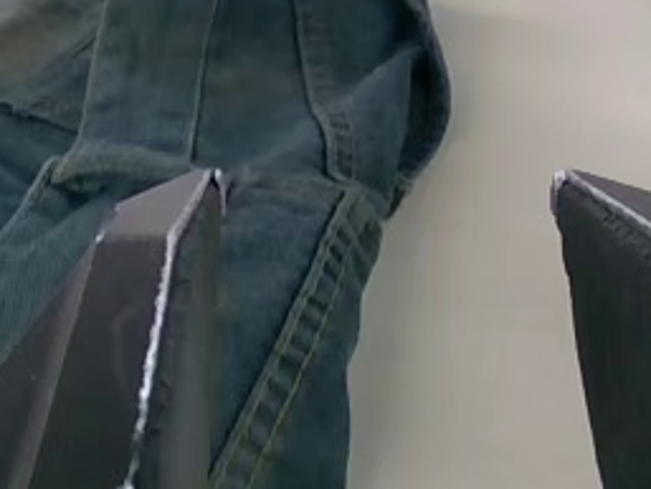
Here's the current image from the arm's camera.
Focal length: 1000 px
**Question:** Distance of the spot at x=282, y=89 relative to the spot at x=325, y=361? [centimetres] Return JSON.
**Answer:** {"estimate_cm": 14.3}

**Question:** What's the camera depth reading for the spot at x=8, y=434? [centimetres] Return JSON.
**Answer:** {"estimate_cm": 6.5}

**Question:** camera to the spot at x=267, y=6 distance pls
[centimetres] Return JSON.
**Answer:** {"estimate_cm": 40.4}

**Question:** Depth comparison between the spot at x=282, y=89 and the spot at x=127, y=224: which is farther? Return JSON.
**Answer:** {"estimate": "spot at x=282, y=89"}

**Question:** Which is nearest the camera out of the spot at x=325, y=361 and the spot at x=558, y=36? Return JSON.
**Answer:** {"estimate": "spot at x=325, y=361"}

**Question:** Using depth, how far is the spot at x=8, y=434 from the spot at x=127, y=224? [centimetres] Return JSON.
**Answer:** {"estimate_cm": 2.2}

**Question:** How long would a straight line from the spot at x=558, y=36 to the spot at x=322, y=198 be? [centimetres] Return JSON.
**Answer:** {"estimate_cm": 18.7}

